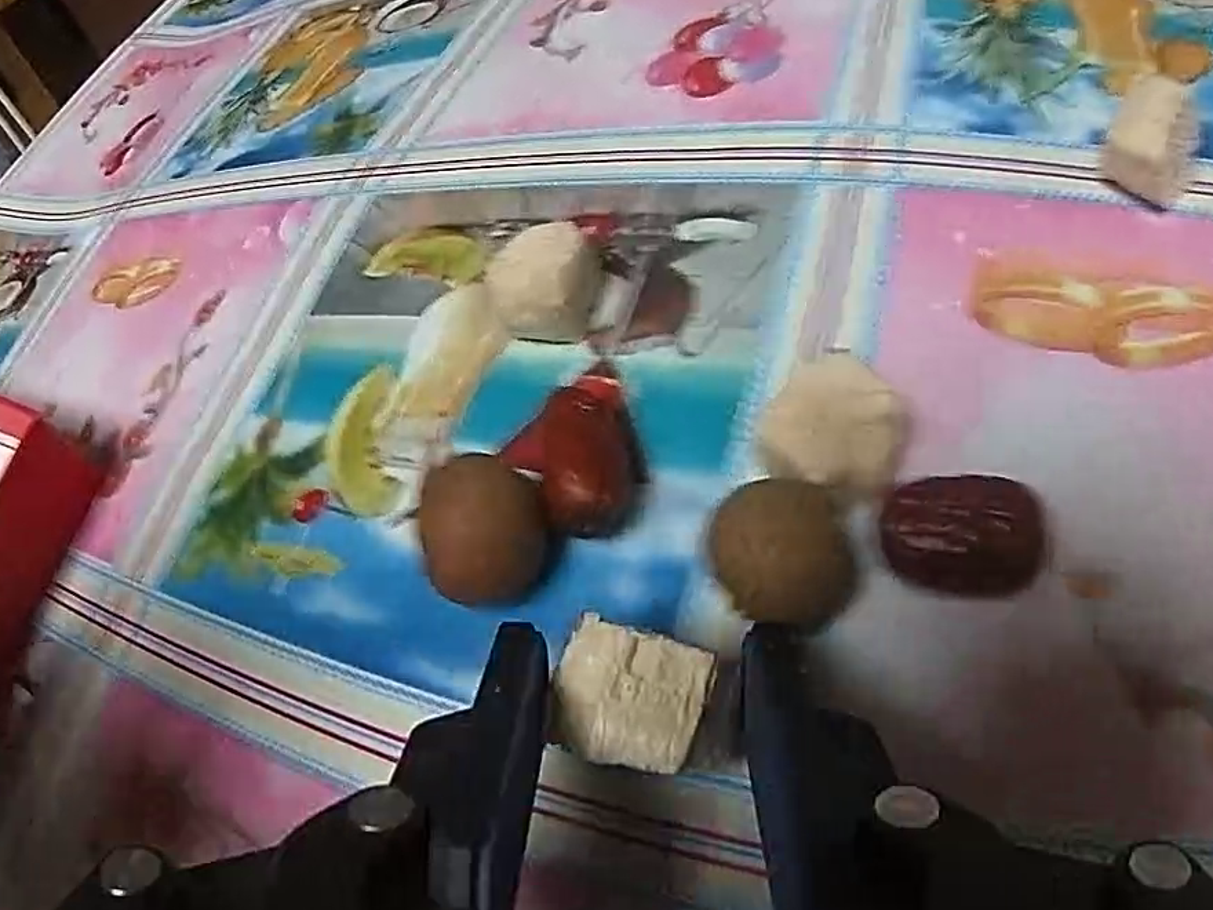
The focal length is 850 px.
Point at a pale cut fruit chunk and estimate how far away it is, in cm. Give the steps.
Pixel: (633, 692)
Edges: (556, 675), (699, 723)
Apparent span = √((699 - 556)² + (723 - 675)²) = 151 px
True span ≈ 2.0 cm
Depth = focal length × true span / apparent span = 850 × 2.0 / 151 = 11.3 cm
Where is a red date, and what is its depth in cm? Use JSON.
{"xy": [961, 531], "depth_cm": 11.6}
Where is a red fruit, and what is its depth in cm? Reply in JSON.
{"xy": [576, 446], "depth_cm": 14.3}
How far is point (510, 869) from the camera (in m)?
0.078
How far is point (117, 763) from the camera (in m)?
0.145
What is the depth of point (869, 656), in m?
0.123
